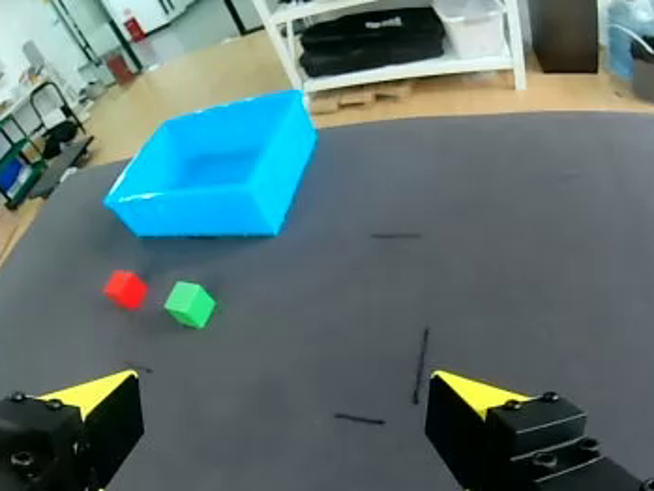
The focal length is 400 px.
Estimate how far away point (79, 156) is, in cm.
276.2
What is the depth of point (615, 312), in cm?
21.7
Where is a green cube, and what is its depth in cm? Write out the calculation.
Position in the image: (190, 300)
Edges: (169, 293), (212, 315)
Apparent size = sqrt((212 - 169)**2 + (315 - 293)**2) = 48 px
Actual size ~ 4.6 cm
Depth = focal length * actual size / apparent size = 400 * 4.6 / 48 = 38.3 cm
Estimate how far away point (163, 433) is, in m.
0.298
